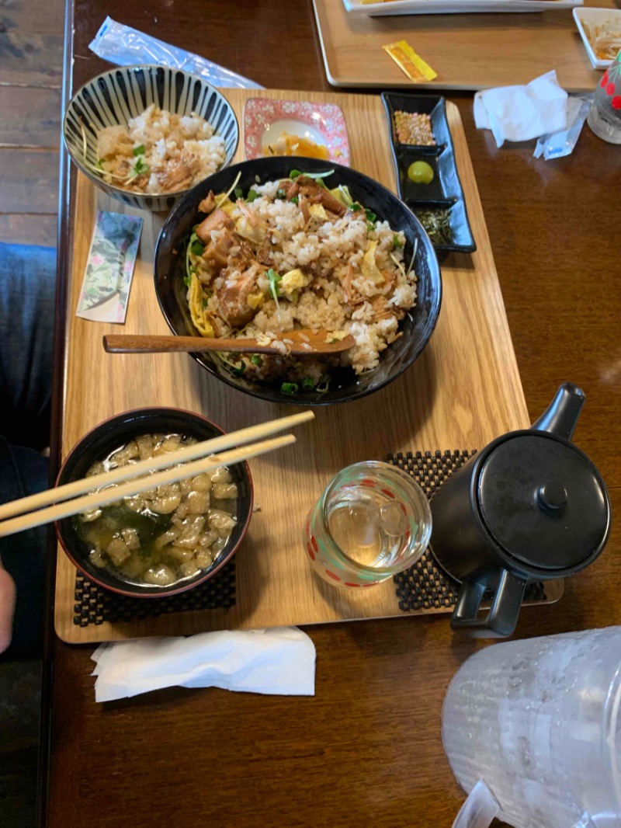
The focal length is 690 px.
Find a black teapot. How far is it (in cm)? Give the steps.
Position in the image: (520, 516)
Opposite edges: (456, 628), (582, 392)
Size in pixels = √((582 - 456)² + (628 - 392)²) = 268 px
Actual size ≈ 16.6 cm
Distance = focal length × actual size / size in pixels = 690 × 16.6 / 268 = 42.7 cm
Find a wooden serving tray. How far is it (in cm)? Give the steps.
Position in the image: (336, 437)
Opposite edges: (59, 624), (485, 238)
Size in pixels = √((485 - 59)² + (624 - 238)²) = 575 px
Actual size ≈ 44.6 cm
Distance = focal length × actual size / size in pixels = 690 × 44.6 / 575 = 53.5 cm
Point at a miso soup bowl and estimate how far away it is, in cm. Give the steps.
Position in the image: (115, 440)
Opposite edges: (137, 597), (155, 408)
Size in pixels = √((155 - 137)² + (597 - 408)²) = 190 px
Actual size ≈ 12.0 cm
Distance = focal length × actual size / size in pixels = 690 × 12.0 / 190 = 43.6 cm
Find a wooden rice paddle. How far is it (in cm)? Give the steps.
Position in the image: (240, 346)
Opposite edges: (103, 346), (355, 342)
Size in pixels = √((355 - 103)² + (346 - 342)²) = 252 px
Actual size ≈ 17.1 cm
Distance = focal length × actual size / size in pixels = 690 × 17.1 / 252 = 46.8 cm
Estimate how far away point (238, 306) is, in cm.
51.2
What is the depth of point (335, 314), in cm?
53.2
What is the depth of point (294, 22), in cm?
72.3
